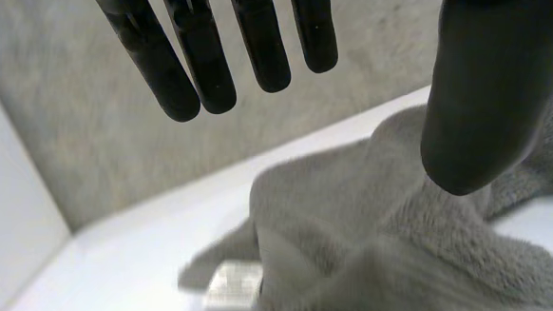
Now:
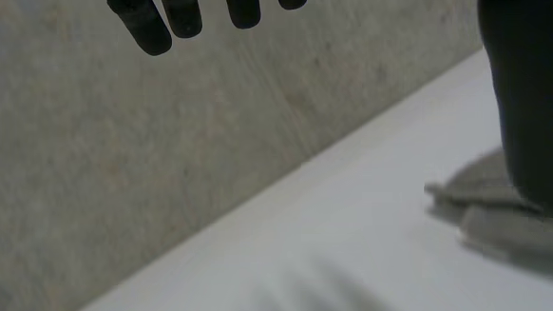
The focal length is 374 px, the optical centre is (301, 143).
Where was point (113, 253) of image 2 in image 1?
[169, 163]
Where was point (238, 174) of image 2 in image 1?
[289, 114]
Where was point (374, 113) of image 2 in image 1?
[427, 82]
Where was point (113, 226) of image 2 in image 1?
[173, 139]
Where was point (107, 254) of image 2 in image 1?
[164, 162]
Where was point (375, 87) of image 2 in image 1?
[434, 57]
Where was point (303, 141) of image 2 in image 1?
[355, 95]
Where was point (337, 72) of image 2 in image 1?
[400, 36]
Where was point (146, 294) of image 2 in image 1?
[198, 199]
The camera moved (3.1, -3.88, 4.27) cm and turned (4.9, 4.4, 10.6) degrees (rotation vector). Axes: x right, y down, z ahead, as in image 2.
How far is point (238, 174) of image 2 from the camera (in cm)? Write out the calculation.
Match in image 1: (289, 114)
Lens distortion: small
Without the rotation = (289, 114) rotated by (-4.9, -4.4, -10.6) degrees = (258, 151)
Shift in y = 151 - 174 = -23 px
Pixels from centre = 151 - 143 = 8 px
Depth = (focal length * move down - pixels from centre * move ahead) / shift = (374 * (-3.88) - 8 * 4.27) / (-23) = (-1451.12 - 34.16) / (-23) = -1485.28 / (-23) = 64.6 cm
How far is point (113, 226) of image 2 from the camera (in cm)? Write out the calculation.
Match in image 1: (173, 139)
Lens distortion: small
Without the rotation = (173, 139) rotated by (-4.9, -4.4, -10.6) degrees = (144, 198)
Shift in x = 144 - 113 = 31 px
Pixels from centre = 144 - 301 = -157 px
Depth = (focal length * move right - pixels from centre * move ahead) / shift = (374 * 3.1 - (-157) * 4.27) / 31 = (1159.4 - (-670.39)) / 31 = 1829.79 / 31 = 59.0 cm
